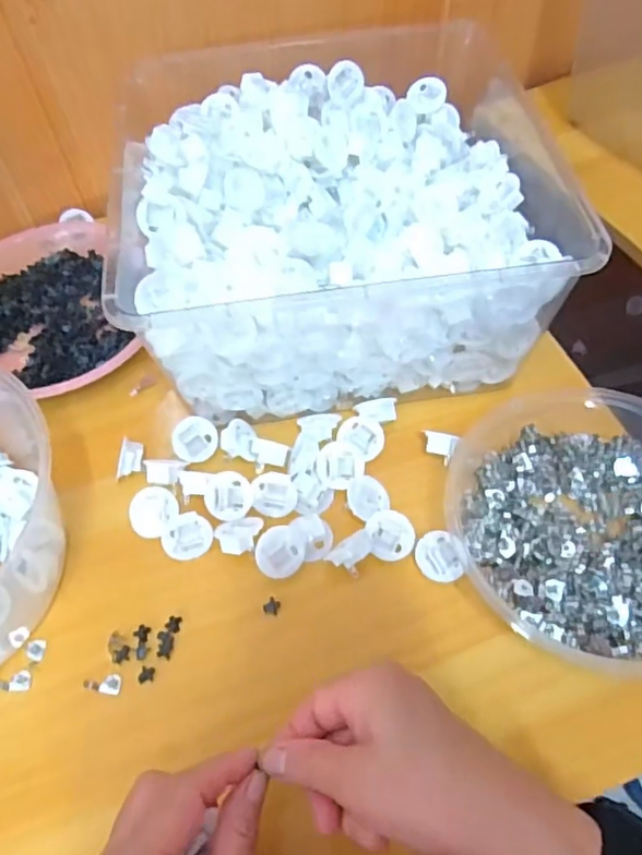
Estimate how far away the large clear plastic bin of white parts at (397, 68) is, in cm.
51.0
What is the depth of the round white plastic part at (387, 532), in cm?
42.0
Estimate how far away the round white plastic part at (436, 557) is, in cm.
41.5
